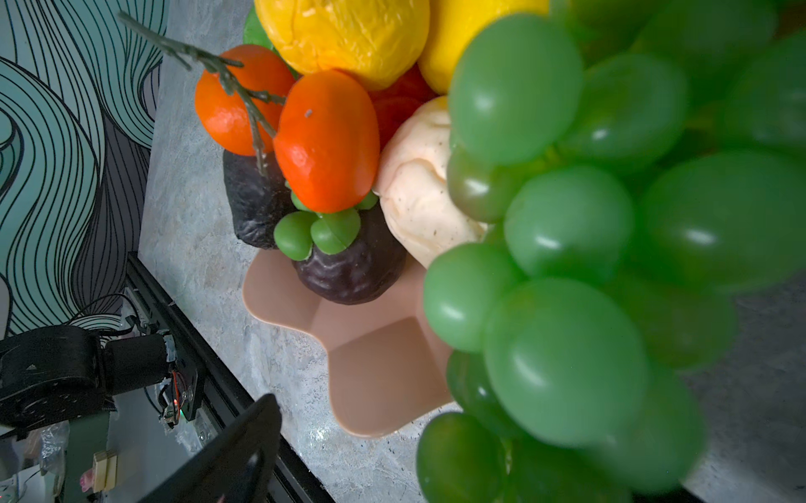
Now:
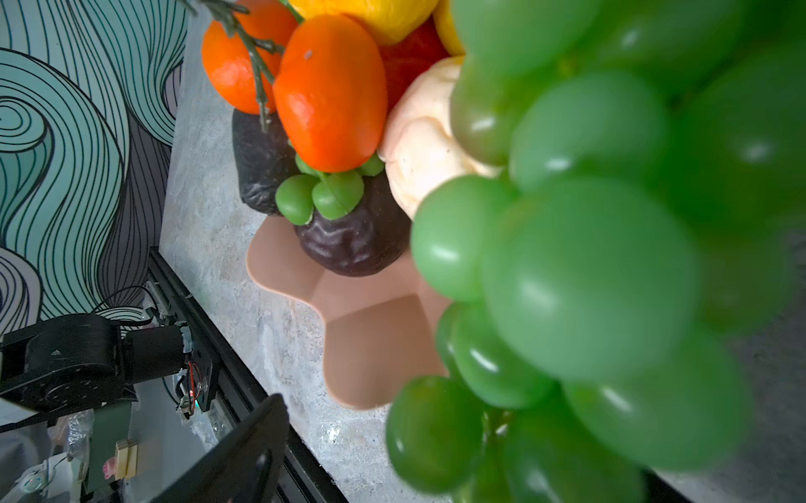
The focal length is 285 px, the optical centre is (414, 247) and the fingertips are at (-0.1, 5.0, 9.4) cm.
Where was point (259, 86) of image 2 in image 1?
[256, 133]
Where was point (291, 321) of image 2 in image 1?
[279, 330]
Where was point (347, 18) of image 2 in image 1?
[340, 73]
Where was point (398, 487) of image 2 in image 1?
[385, 490]
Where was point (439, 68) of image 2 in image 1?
[428, 114]
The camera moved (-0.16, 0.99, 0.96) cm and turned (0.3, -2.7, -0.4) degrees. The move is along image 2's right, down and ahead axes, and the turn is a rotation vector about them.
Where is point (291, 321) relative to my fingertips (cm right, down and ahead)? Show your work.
Match in image 1: (279, 330)
Lens distortion: small
Corrected for the turn = (279, 330) rotated by (-0.3, 2.7, 0.4) degrees = (294, 329)
Disparity in y = 329 - 321 = 8 px, too small to triangulate
Depth by eye ≈ 26.2 cm
Right of the camera ≈ -11.4 cm
Down from the camera ≈ 6.5 cm
From the fingertips = (right, down, depth) - fingertips = (-11.4, 6.5, 26.2) - (-0.1, 5.0, 9.4) = (-11.3, 1.5, 16.8) cm
Between the fingers? no
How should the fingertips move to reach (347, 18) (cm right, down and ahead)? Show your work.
Match in image 1: (340, 73)
Lens distortion: small
Corrected for the turn = (340, 73) rotated by (-0.3, 2.7, 0.4) degrees = (356, 76)
Disparity in y = 76 - 18 = 58 px
Pixels from centre = 76 - 247 = -171 px
Depth = (focal length × move down - pixels from centre × move ahead) / disparity = (285 × 0.99 - (-171) × 0.96) / 58 = (282.15 - (-164.16)) / 58 = 446.31 / 58 = 7.7 cm
Right of the camera ≈ -1.8 cm
Down from the camera ≈ -5.8 cm
From the fingertips = (right, down, depth) - fingertips = (-1.8, -5.8, 7.7) - (-0.1, 5.0, 9.4) = (-1.7, -10.8, -1.7) cm
Between the fingers? no
